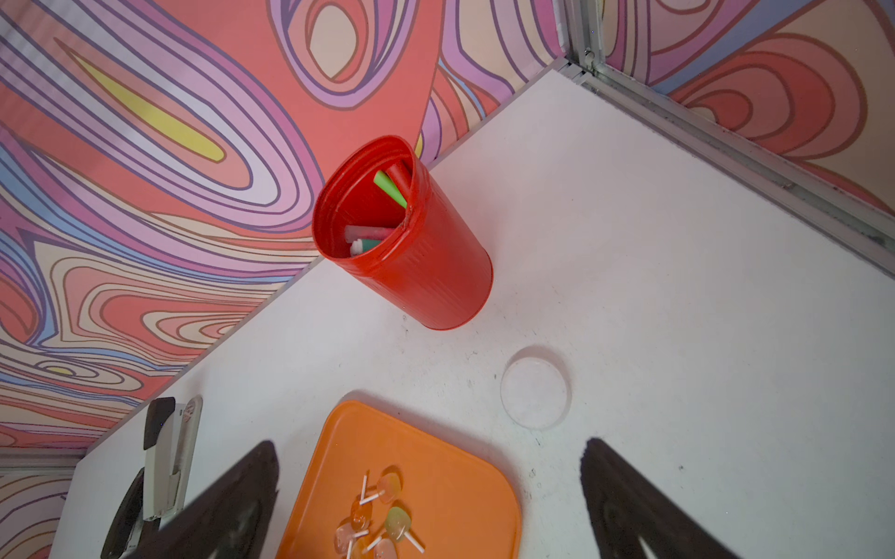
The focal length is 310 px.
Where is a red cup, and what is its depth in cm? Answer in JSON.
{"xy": [427, 269], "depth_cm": 24.9}
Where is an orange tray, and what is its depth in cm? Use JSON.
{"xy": [458, 497], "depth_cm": 26.3}
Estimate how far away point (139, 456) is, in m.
0.541
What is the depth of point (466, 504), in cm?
25.8
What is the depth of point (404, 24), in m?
0.364
